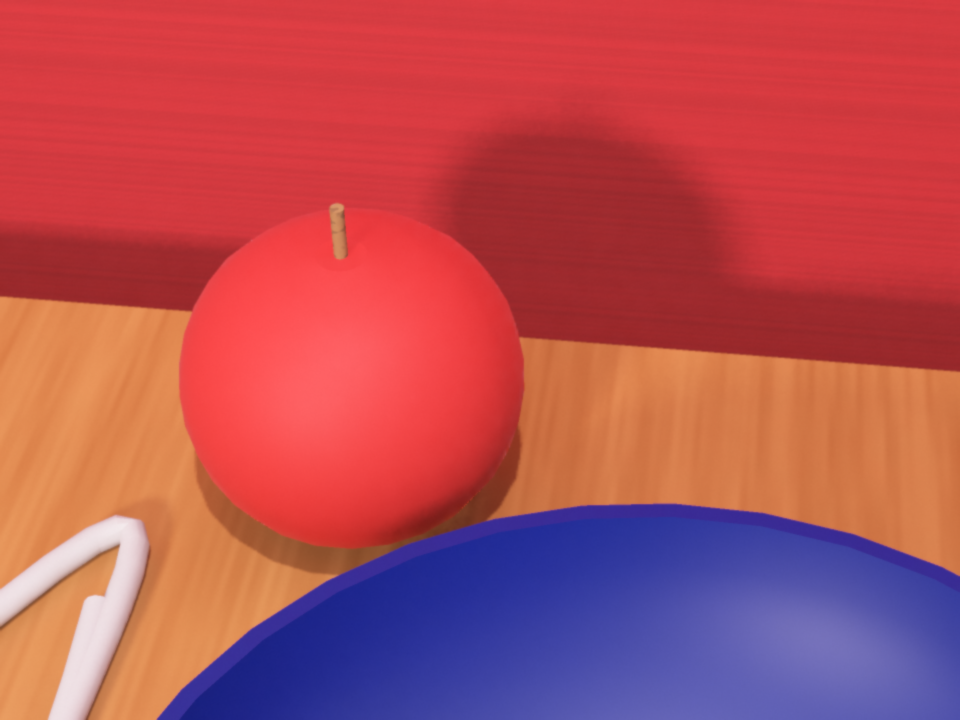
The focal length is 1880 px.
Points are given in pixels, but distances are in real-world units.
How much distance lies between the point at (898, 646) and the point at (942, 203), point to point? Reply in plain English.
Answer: Looks like 6.1 inches.
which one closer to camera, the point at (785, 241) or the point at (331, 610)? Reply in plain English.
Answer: Going with the point at (331, 610).
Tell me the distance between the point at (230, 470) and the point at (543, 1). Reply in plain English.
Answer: It's about 5.4 inches.
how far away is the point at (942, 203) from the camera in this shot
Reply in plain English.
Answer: Approximately 16.7 inches.
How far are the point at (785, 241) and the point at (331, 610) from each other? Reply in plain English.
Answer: roughly 7.3 inches
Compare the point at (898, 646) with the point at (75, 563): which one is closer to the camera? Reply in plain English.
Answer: The point at (898, 646) is in front.
